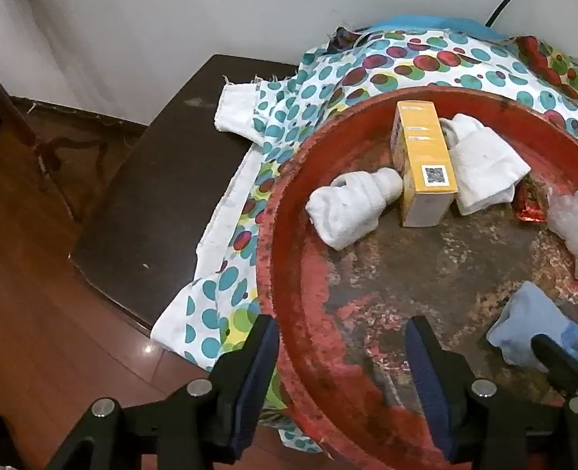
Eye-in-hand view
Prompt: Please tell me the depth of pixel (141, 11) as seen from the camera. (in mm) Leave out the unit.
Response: 587

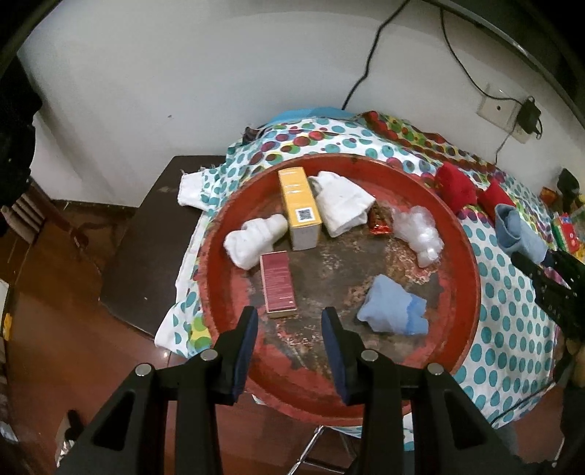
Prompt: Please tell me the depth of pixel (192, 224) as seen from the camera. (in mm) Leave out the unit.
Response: 465

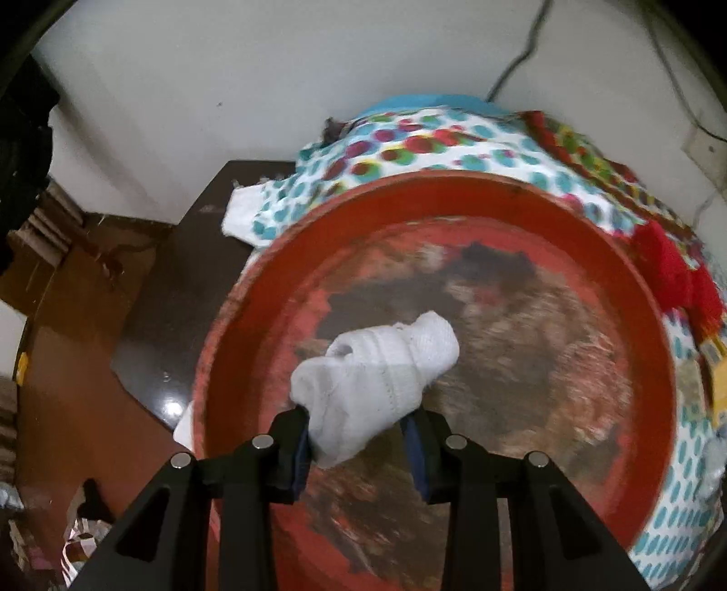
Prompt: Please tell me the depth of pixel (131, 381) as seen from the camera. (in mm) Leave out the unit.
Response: 324

